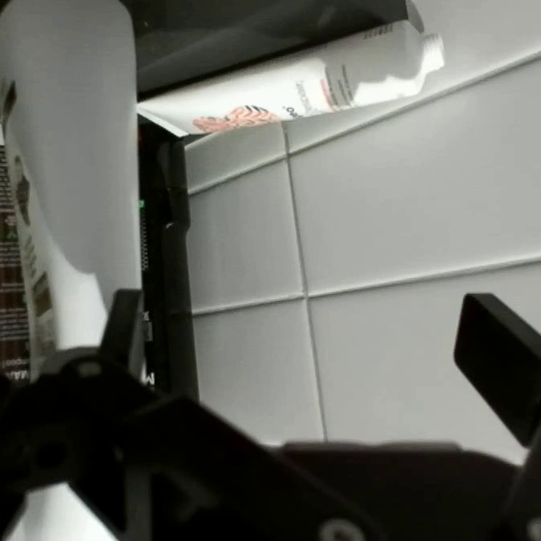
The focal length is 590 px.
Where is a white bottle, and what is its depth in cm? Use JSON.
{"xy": [362, 70], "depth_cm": 23.0}
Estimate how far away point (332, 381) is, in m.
0.276
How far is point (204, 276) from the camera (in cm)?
33.3
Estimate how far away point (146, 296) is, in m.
0.299
